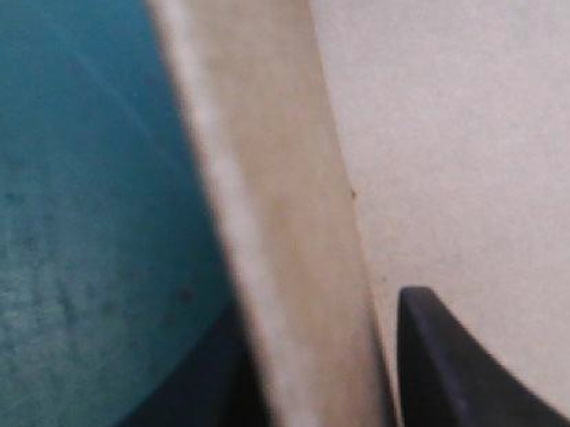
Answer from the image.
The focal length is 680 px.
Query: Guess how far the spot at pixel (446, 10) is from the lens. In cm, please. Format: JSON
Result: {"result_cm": 15.7}
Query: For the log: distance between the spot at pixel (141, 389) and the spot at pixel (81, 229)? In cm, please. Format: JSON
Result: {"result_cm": 4.0}
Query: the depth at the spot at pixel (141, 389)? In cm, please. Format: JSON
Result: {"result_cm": 16.4}
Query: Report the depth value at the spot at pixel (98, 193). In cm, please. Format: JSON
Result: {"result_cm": 15.6}
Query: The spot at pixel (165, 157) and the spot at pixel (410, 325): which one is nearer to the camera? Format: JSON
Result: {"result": "spot at pixel (410, 325)"}
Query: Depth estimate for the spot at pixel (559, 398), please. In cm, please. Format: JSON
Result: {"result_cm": 16.0}
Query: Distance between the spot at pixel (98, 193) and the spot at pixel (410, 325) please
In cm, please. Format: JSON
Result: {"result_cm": 8.3}
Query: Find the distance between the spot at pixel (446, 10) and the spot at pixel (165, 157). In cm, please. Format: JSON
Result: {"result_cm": 7.4}
